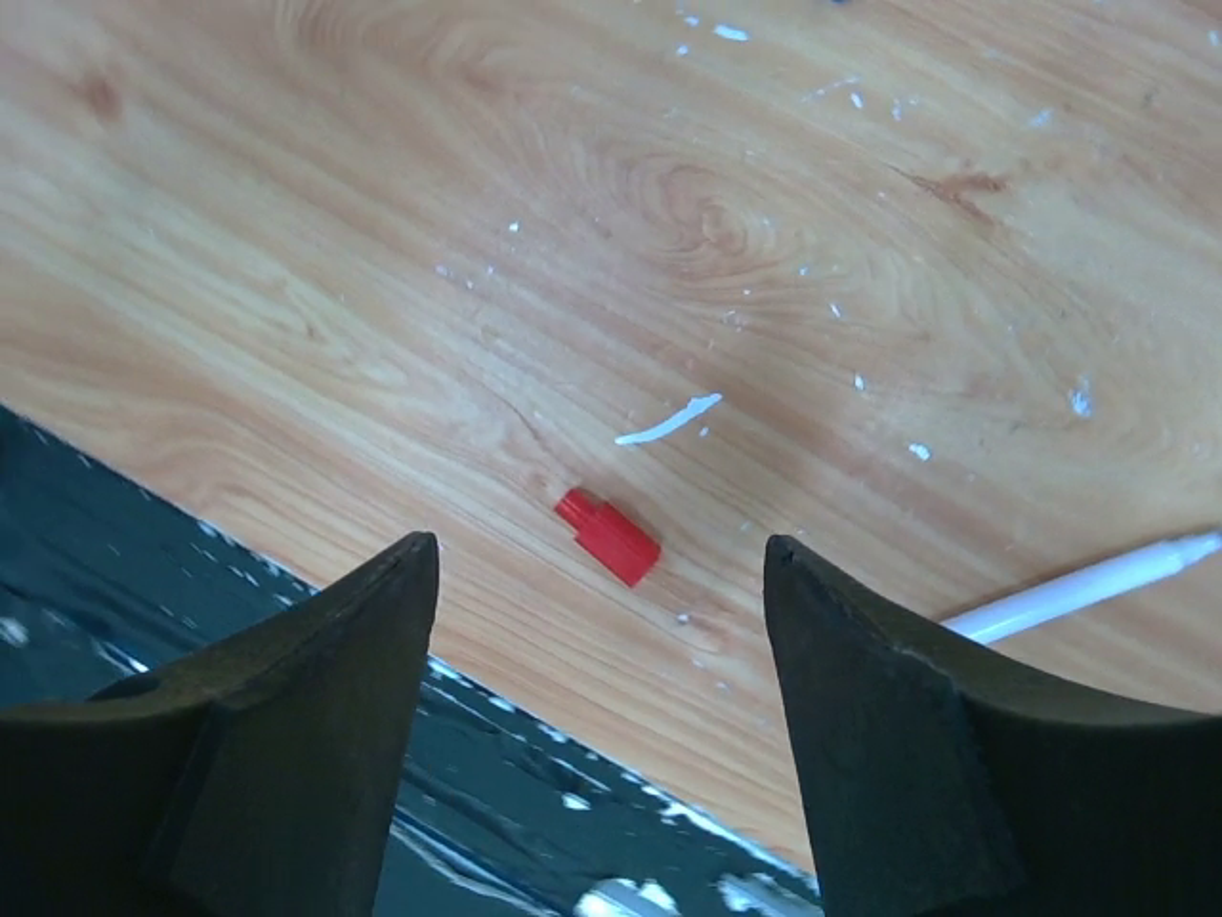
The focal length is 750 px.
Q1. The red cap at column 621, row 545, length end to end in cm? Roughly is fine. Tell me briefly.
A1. Roughly 3 cm at its longest.

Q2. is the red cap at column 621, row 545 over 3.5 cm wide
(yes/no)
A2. no

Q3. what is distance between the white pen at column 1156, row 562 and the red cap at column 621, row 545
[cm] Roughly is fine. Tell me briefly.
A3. About 14 cm apart.

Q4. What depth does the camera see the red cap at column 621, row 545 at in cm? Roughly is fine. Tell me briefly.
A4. Roughly 22 cm from the viewpoint.

